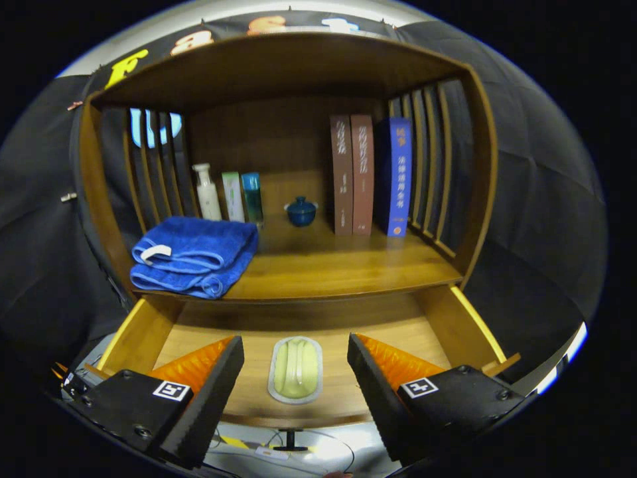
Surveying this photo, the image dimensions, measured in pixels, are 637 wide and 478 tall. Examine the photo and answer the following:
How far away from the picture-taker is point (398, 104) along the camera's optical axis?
41.6 centimetres

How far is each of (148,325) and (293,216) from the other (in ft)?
1.225

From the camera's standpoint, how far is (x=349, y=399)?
8.23 inches

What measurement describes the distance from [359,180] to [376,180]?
3.15 inches

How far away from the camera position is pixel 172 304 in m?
0.323

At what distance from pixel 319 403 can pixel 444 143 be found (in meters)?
0.476

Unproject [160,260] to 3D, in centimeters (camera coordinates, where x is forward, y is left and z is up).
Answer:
(25.0, 22.4, -3.3)

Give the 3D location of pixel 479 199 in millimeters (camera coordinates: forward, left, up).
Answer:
(228, -218, 63)

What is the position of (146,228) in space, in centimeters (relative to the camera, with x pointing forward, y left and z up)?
(29.8, 30.2, 2.7)

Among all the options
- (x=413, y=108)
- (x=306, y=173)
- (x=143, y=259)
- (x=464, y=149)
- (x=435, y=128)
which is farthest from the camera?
(x=464, y=149)

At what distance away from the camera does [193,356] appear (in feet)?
0.304

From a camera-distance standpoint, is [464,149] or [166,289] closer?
[166,289]

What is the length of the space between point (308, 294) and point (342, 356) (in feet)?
0.439

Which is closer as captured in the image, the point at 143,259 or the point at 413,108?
the point at 143,259

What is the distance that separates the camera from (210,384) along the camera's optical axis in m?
0.068

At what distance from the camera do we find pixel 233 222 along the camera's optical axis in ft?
1.155

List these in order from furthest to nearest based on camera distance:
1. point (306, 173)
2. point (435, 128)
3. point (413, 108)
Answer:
1. point (306, 173)
2. point (413, 108)
3. point (435, 128)

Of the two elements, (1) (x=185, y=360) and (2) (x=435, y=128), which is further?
(2) (x=435, y=128)

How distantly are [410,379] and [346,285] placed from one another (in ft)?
0.674

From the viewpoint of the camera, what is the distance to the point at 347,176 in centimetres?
37.5

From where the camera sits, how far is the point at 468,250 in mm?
263

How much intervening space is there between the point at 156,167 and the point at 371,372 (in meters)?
0.491

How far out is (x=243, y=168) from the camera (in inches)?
19.42
